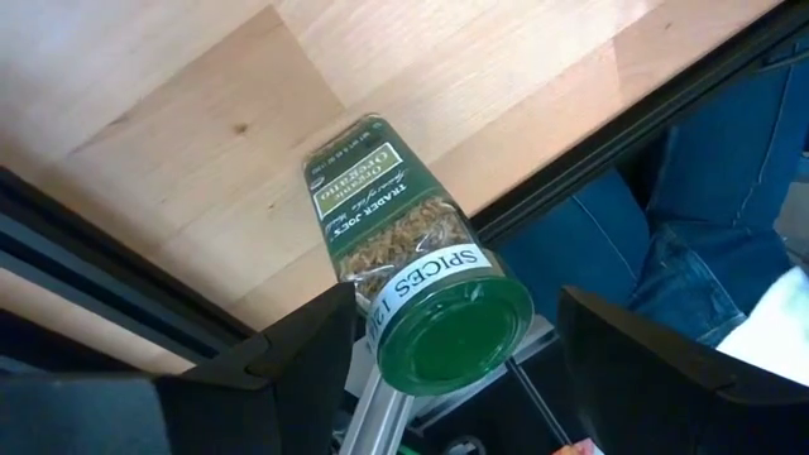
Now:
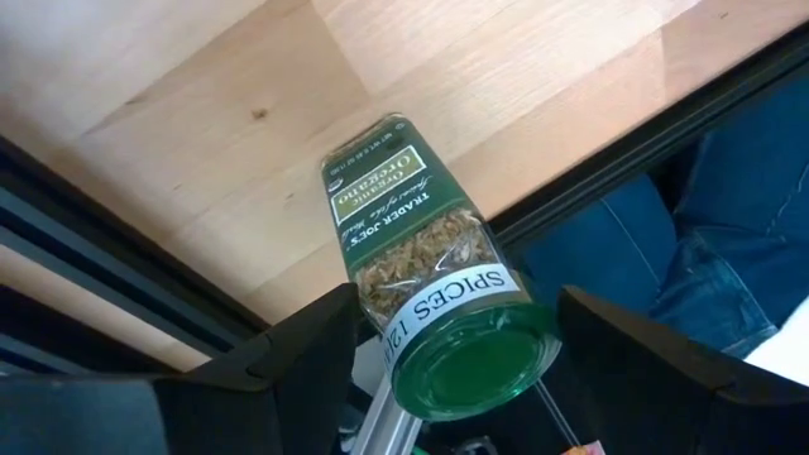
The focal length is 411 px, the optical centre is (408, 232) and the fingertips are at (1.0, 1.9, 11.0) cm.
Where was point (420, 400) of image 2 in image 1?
[405, 375]
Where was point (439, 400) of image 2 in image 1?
[422, 374]
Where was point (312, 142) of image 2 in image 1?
[292, 152]
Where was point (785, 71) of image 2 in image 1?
[728, 74]
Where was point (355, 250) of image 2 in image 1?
[339, 241]
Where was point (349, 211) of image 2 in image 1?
[331, 206]
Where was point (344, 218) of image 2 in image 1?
[327, 212]
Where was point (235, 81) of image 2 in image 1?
[216, 99]
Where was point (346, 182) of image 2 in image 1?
[328, 179]
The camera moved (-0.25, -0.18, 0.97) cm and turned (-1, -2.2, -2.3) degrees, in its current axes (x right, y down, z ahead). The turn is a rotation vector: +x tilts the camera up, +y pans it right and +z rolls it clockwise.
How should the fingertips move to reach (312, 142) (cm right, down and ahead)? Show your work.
Same point in image 1: (292, 152)
Lens distortion: small
Corrected for the turn = (292, 152) rotated by (1, 2.2, 2.3) degrees = (312, 141)
Shift in y = 141 − 142 = -1 px, too small to triangulate
Depth ≈ 16.9 cm
Right of the camera = (x − centre x) × depth ÷ focal length = (312 − 408) × 16.9 ÷ 411 = -3.9 cm
Down from the camera = (y − centre y) × depth ÷ focal length = (142 − 232) × 16.9 ÷ 411 = -3.7 cm
Offset = (right, down, depth) − fingertips = (-3.9, -3.7, 16.9) − (1.0, 1.9, 11.0) = (-4.9, -5.6, 5.9) cm
Is that point where the fingertips would close? no
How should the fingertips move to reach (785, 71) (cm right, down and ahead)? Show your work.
Same point in image 1: (728, 74)
Lens distortion: small
Corrected for the turn = (728, 74) rotated by (1, 2.2, 2.3) degrees = (763, 74)
Shift in x = 763 − 785 = -22 px
Pixels from centre = 763 − 408 = 355 px
Depth = (focal length × move right − pixels from centre × move ahead) ÷ shift = (411 × (-0.25) − 355 × 0.97) ÷ (-22) = (-102.75 − 344.35) ÷ (-22) = -447.1 ÷ (-22) = 20.3 cm
Right of the camera ≈ 18.9 cm
Down from the camera ≈ -8.0 cm
Offset = (right, down, depth) − fingertips = (18.9, -8.0, 20.3) − (1.0, 1.9, 11.0) = (17.9, -9.9, 9.3) cm
Is that point where the fingertips would close? no
